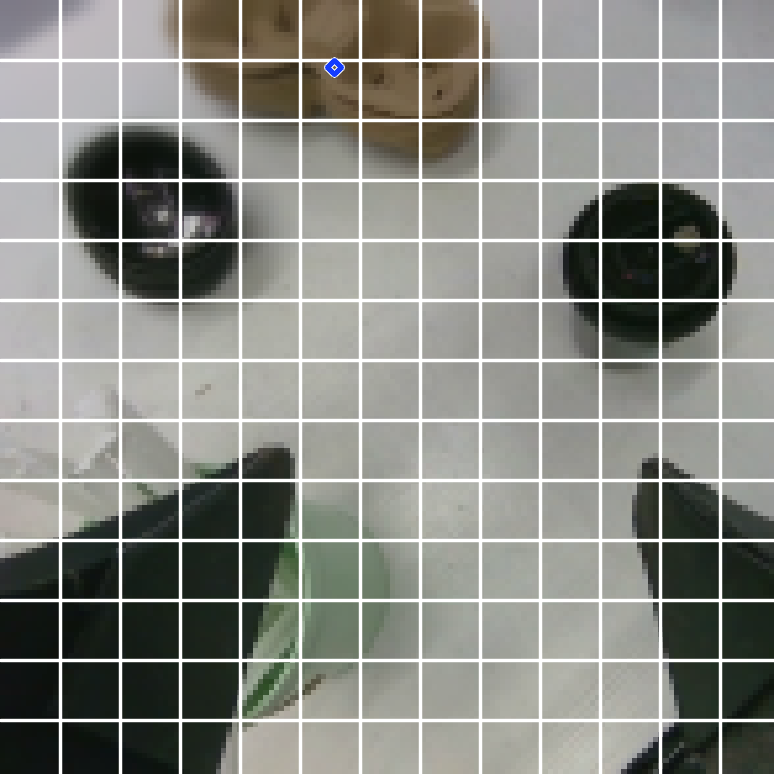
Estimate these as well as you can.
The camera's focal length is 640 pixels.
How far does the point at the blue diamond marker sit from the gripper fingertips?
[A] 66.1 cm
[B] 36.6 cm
B
